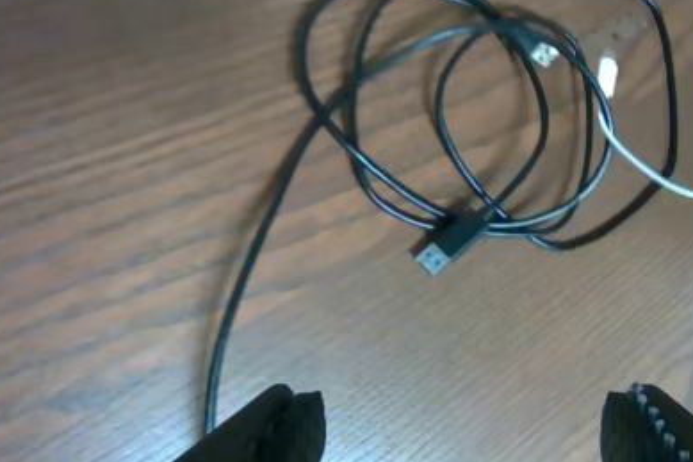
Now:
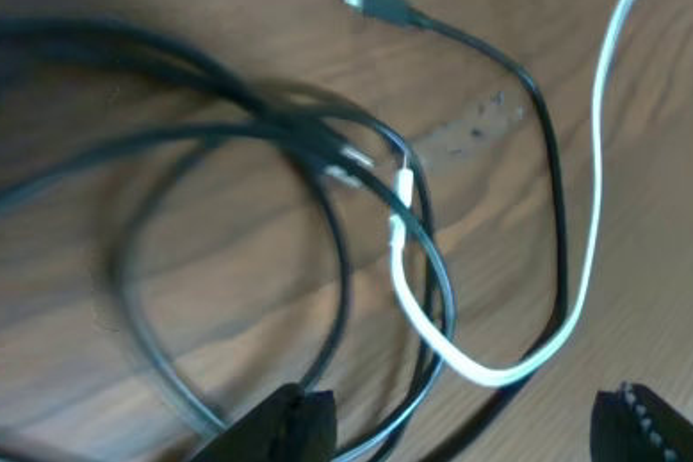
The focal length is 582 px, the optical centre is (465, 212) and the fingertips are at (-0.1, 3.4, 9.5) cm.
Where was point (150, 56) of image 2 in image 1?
out of view
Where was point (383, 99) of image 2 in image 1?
[558, 14]
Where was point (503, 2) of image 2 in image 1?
out of view
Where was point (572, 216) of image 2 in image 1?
[680, 96]
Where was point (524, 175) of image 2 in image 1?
[647, 66]
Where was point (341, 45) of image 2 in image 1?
out of view
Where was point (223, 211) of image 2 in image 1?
[479, 75]
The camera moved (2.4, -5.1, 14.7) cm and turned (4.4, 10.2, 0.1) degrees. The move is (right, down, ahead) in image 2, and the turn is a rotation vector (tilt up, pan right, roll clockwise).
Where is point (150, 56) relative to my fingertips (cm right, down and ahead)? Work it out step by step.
Same point in image 1: out of view, so can't triangulate
Estimated depth ≈ 17.4 cm
Right of the camera = (x - centre x) · depth / focal length = (150 - 465) · 17.4 / 582 = -9.4 cm
Down from the camera = (y - centre y) · depth / focal length = (56 - 212) · 17.4 / 582 = -4.7 cm
From the fingertips = (right, down, depth) - fingertips = (-9.4, -4.7, 17.4) - (-0.1, 3.4, 9.5) = (-9.3, -8.1, 7.9) cm
Between the fingers? no
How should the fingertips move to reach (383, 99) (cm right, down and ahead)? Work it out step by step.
Same point in image 1: (558, 14)
Lens distortion: small
With the camera's turn undone = (558, 14) rotated by (-4.4, -10.2, -0.1) degrees = (452, 65)
Parallax in x = 452 - 383 = 69 px
Pixels from centre = 452 - 465 = -13 px
Depth = (focal length · move right - pixels from centre · move ahead) / parallax = (582 · 2.4 - (-13) · 14.7) / 69 = (1396.8 - (-191.1)) / 69 = 1587.9 / 69 = 23.0 cm
Right of the camera = (x - centre x) · depth / focal length = (383 - 465) · 23.0 / 582 = -3.2 cm
Down from the camera = (y - centre y) · depth / focal length = (99 - 212) · 23.0 / 582 = -4.5 cm
From the fingertips = (right, down, depth) - fingertips = (-3.2, -4.5, 23.0) - (-0.1, 3.4, 9.5) = (-3.1, -7.9, 13.5) cm
Between the fingers? no
